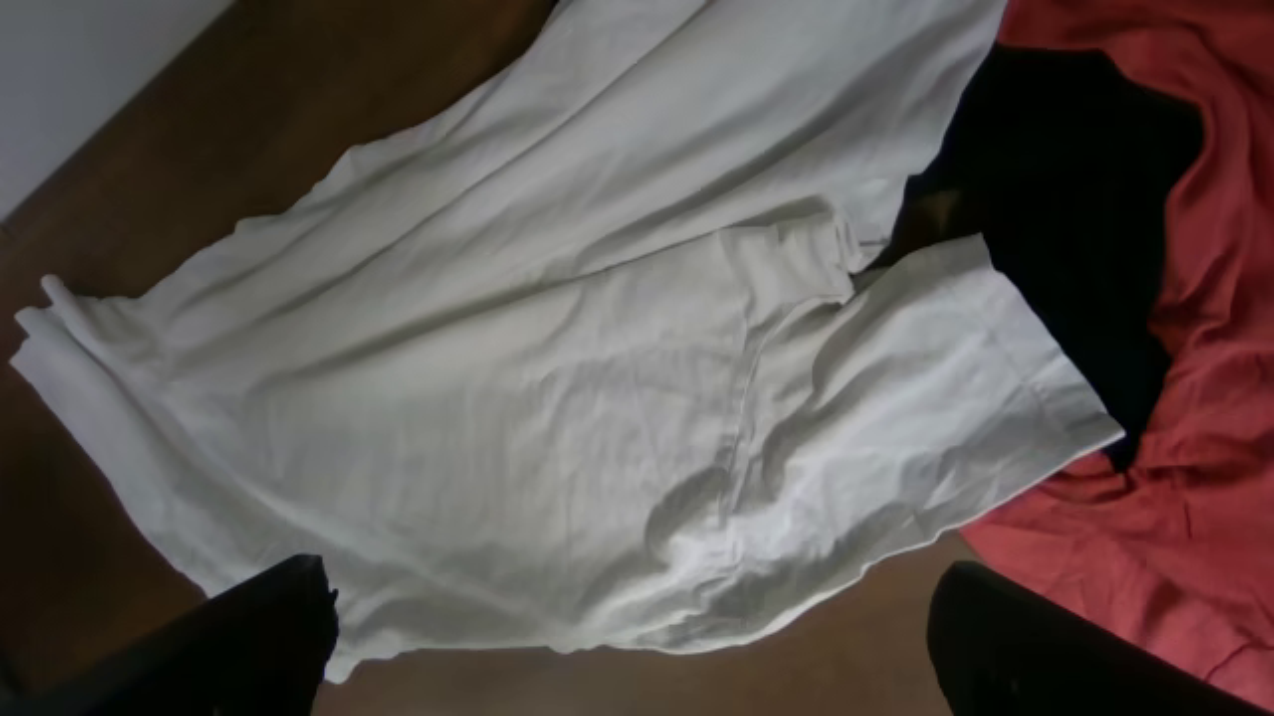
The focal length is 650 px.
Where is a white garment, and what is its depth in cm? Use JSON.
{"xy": [524, 378], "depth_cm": 39.8}
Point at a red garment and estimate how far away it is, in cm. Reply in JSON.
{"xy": [1139, 543], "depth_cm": 30.6}
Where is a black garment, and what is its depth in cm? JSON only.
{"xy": [1071, 146], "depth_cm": 29.1}
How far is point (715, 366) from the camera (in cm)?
37.2
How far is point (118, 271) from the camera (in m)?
0.472
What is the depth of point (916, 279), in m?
0.336
